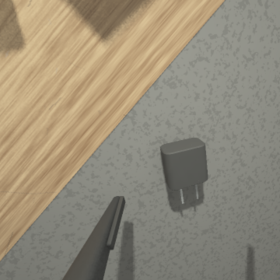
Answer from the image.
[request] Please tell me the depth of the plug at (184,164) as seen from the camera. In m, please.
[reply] It's about 0.132 meters away.
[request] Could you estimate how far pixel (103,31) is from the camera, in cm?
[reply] The depth is 12.2 centimeters.
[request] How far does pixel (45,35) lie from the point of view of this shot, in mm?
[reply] Pixel (45,35) sits about 121 millimeters away.
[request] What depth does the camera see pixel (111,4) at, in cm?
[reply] The camera is 11.8 centimeters from pixel (111,4).
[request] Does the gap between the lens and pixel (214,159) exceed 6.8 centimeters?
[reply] yes
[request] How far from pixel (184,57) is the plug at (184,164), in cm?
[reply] Looks like 7.4 centimeters.
